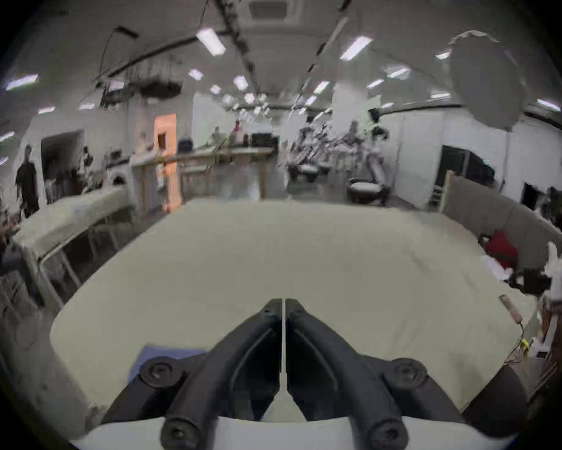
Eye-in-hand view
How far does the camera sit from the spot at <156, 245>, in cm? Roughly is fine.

59

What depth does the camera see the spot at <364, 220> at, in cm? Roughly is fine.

86

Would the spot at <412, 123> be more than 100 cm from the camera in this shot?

yes

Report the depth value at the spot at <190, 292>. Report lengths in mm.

399

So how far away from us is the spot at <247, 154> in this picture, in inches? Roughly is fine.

64

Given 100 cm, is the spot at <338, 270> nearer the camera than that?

yes

